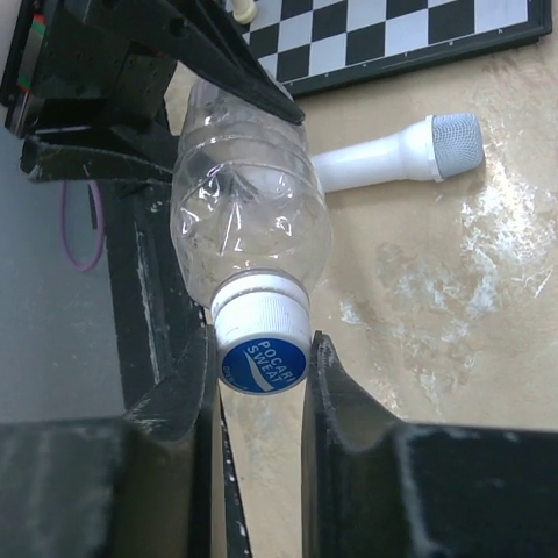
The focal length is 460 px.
A helper must lay a rope straight from the camera to one object. Which requires the shortest rope, the white microphone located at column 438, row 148 or the round white cap located at column 259, row 308? the round white cap
To drag the white microphone away from the centre of the photo, which way should it be pulled, right or left? right
If the wrist rolled 180 degrees so the camera is upside down, would the bottle located at column 250, row 215 show up to the left or right of the white microphone? right
Which would a tape measure from the camera show a bigger reading for, the white microphone or the round white cap located at column 259, row 308? the white microphone
